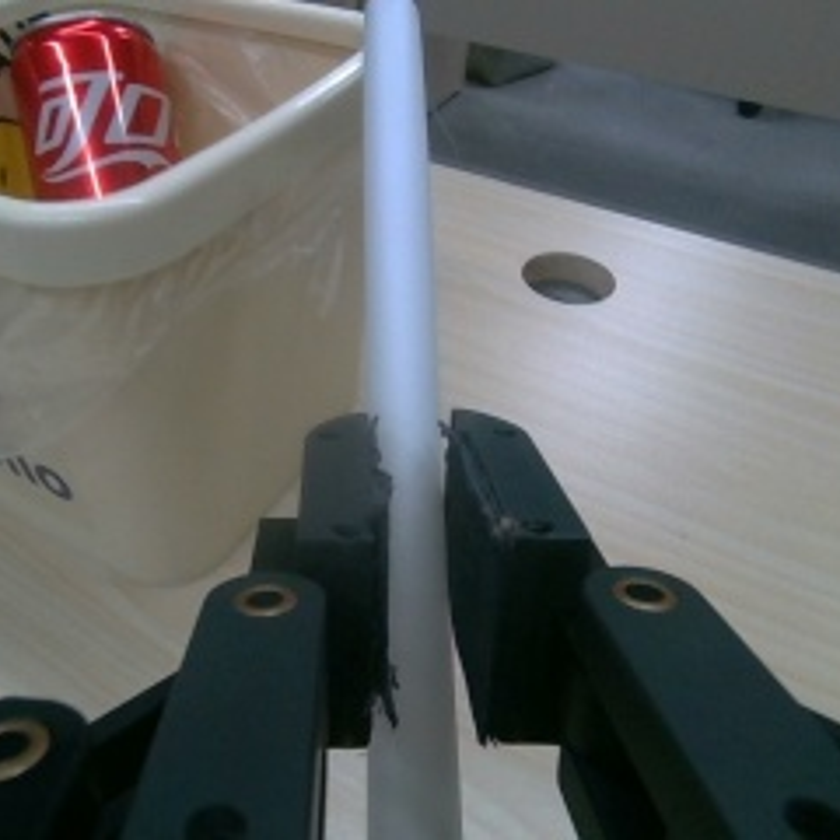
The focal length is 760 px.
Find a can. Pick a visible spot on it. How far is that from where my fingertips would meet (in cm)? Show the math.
Where the fingertips would meet: at (398, 464), depth ≈ 11.2 cm
Can: at (96, 103), depth ≈ 26.2 cm
Ahead = object depth - fingertip depth = 26.2 - 11.2 = 15.0 cm
Right of the fingertips ≈ -9.2 cm
Down from the fingertips ≈ -11.6 cm
Total distance = √(ahead² + right² + down²) = √(15.0² + (-9.2)² + (-11.6)²) = 21.1 cm
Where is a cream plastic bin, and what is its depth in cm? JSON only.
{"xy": [106, 344], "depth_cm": 18.2}
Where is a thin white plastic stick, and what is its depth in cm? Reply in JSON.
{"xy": [414, 750], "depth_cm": 8.3}
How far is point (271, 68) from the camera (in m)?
0.278
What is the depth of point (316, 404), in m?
0.294
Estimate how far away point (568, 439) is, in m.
0.325
